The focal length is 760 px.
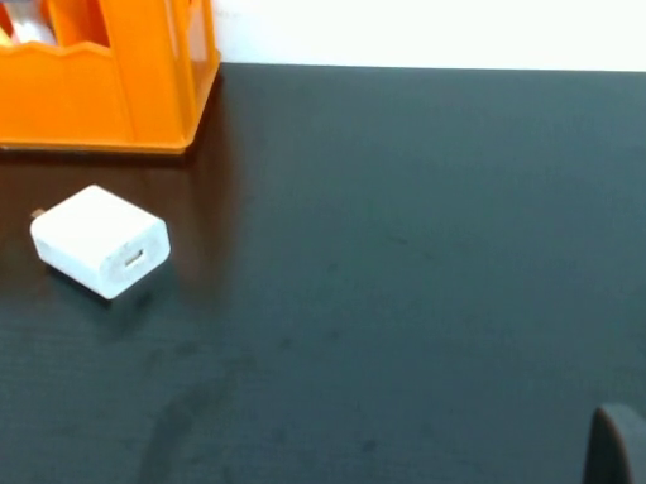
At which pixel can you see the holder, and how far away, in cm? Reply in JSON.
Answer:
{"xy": [65, 48], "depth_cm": 47.3}

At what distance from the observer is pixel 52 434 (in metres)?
0.35

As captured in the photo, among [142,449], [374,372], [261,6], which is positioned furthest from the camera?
[261,6]

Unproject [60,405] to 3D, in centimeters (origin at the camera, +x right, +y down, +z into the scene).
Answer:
(-12.2, 7.6, 35.9)

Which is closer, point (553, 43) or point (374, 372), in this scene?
point (374, 372)

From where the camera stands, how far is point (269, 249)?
1.470ft

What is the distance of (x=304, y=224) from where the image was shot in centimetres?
46.6

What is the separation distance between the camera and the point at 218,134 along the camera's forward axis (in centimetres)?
54.2

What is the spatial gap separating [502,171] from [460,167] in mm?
28

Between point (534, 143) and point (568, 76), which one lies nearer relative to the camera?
point (534, 143)

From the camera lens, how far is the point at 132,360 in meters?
0.38

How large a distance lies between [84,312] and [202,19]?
243 mm

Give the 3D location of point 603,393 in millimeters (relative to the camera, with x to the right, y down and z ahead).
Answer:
(136, 74, 370)

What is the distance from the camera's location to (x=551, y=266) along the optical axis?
44.1 cm

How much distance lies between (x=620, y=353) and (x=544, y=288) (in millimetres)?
55

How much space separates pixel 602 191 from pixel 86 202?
12.61 inches

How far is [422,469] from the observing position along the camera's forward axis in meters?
0.34

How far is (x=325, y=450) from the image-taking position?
1.123 feet
